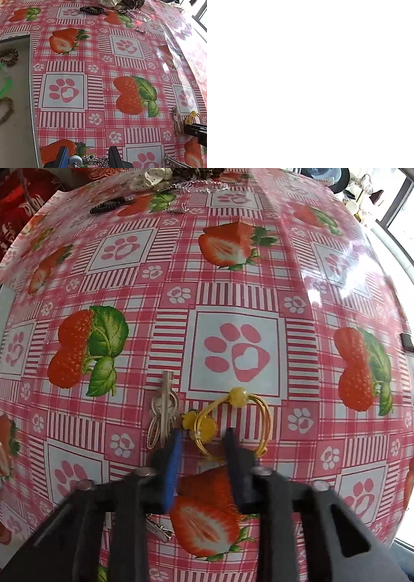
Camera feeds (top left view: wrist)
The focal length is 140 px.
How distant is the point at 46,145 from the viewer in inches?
6.92

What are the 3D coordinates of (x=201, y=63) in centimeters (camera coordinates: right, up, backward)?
(31.4, 8.2, -39.0)

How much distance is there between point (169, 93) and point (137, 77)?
7.6 centimetres

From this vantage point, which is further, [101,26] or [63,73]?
[101,26]

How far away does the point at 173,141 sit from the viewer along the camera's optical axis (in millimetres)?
224

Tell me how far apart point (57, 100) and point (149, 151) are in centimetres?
16.8

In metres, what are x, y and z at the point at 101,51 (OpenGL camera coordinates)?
(-0.003, 0.068, -0.295)

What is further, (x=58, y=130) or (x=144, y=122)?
(x=144, y=122)

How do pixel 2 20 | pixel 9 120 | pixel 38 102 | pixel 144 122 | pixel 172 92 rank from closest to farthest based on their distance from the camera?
pixel 9 120
pixel 38 102
pixel 144 122
pixel 172 92
pixel 2 20

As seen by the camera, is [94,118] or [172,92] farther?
[172,92]

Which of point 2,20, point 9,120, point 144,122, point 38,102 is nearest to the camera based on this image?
point 9,120

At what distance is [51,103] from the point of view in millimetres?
211

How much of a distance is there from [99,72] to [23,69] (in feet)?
0.449

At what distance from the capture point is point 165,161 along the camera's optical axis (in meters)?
0.201

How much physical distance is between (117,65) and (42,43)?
0.159m

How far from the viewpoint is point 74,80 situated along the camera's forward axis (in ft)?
0.792

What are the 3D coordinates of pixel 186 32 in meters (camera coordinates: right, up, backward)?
(0.322, 0.216, -0.478)

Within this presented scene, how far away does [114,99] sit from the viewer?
9.42 inches

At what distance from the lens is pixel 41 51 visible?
264mm

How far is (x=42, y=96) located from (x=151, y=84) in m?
0.202

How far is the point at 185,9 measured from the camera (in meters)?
1.824

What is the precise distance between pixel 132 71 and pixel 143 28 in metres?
0.183

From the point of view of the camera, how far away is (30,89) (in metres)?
0.177
